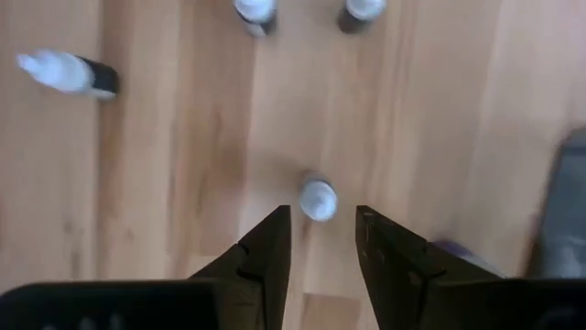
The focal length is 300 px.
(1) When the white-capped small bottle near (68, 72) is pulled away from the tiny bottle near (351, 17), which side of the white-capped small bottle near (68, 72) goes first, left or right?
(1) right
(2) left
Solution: 2
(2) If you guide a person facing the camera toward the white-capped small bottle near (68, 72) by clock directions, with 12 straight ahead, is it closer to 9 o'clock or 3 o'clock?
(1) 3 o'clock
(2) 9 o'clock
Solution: 1
